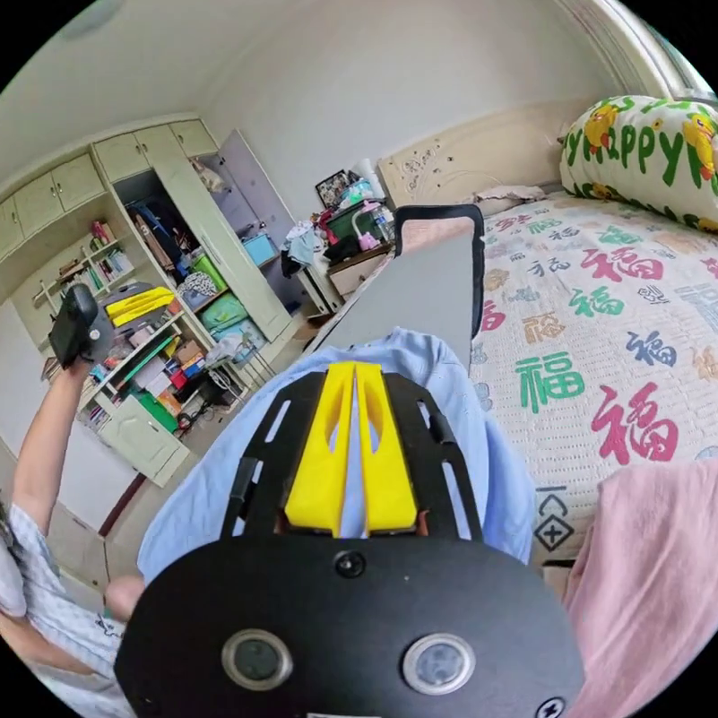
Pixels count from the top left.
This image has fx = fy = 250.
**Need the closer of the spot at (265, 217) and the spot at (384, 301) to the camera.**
the spot at (384, 301)

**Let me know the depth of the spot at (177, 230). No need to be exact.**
206 cm

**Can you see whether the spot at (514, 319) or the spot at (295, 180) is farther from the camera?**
the spot at (295, 180)

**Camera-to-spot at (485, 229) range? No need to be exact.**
114 cm

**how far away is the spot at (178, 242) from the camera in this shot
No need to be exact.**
207 cm

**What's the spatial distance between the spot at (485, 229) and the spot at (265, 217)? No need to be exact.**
254 cm

